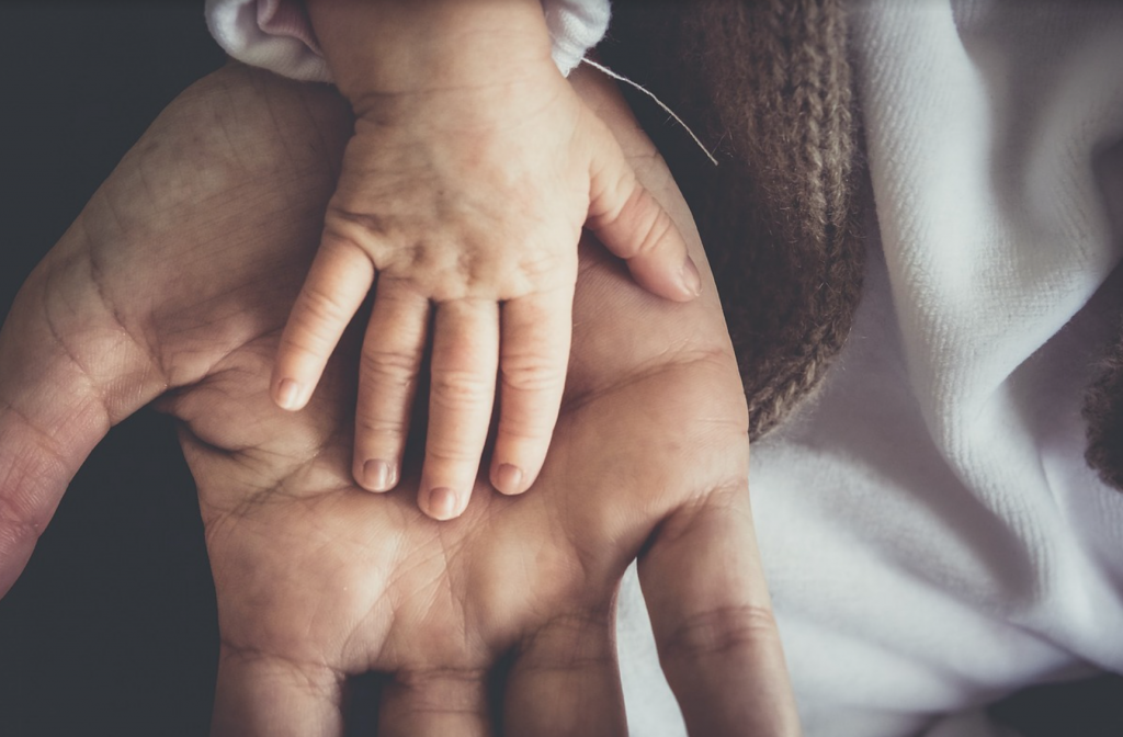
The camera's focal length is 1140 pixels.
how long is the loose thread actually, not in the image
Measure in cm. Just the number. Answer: 2.6
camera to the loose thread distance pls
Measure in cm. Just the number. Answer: 18.3
